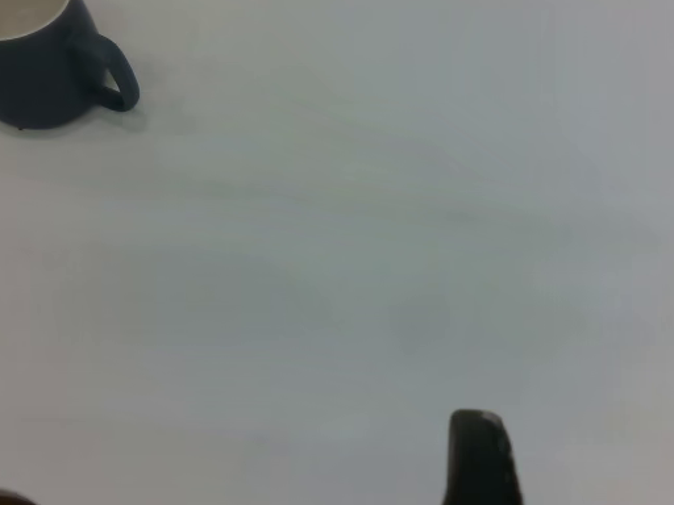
The photo places pixel (385, 51) at a depth of 24.1 inches.
Measured from the camera, the farther of pixel (103, 179) and pixel (142, 413) is pixel (103, 179).
Pixel (252, 119) lies at roughly 22.8 inches from the camera.
Seen from the camera, pixel (292, 9) lies at a depth of 24.8 inches.
The estimated depth of pixel (362, 468) from the camera is 18.1 inches.
Looking through the camera, pixel (548, 203) is about 21.7 inches away.
distance from pixel (385, 51) to pixel (292, 9) is roughly 3.2 inches
